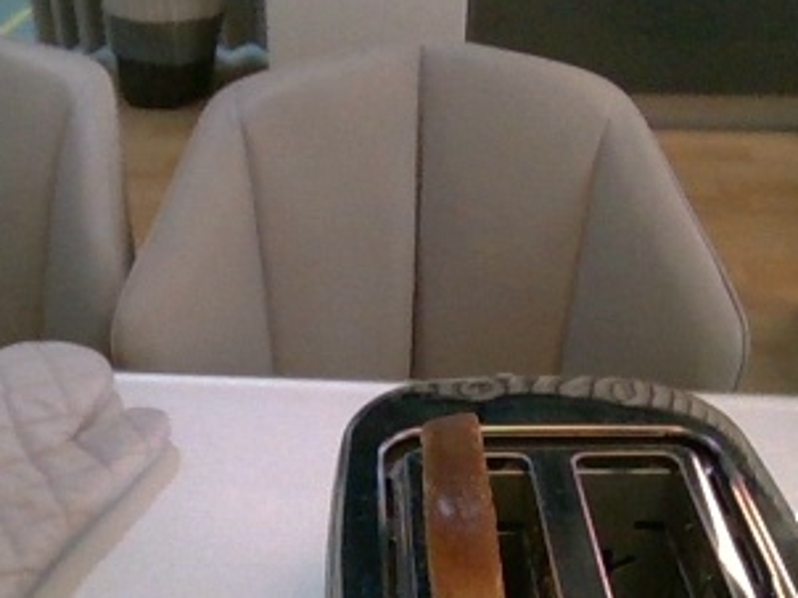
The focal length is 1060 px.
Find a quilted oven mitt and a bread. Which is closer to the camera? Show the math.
Quilted oven mitt: at (22, 448), depth: about 66.4 cm
Bread: at (463, 554), depth: about 29.9 cm
Depths: 29.9 < 66.4
Answer: bread
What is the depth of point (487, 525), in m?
0.305
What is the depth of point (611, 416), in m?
0.397
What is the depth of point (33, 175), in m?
0.920
